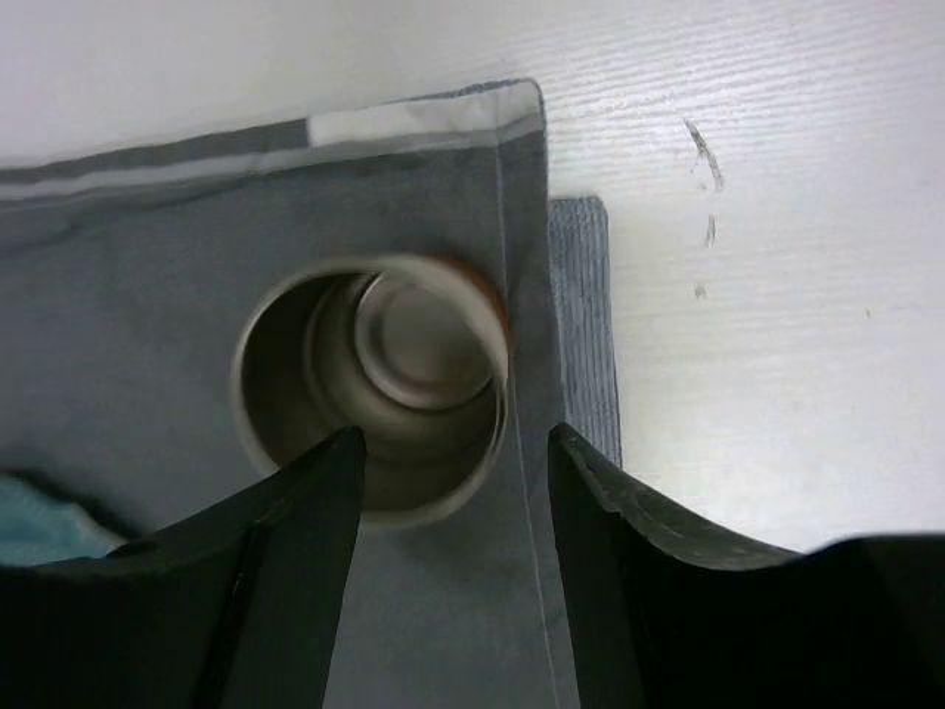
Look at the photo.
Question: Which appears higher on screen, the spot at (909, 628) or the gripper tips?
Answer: The gripper tips.

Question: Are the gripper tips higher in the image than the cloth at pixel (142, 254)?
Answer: No.

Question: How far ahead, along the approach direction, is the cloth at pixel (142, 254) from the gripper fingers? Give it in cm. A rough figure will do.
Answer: 12 centimeters.

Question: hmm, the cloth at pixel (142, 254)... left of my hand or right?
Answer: Left.

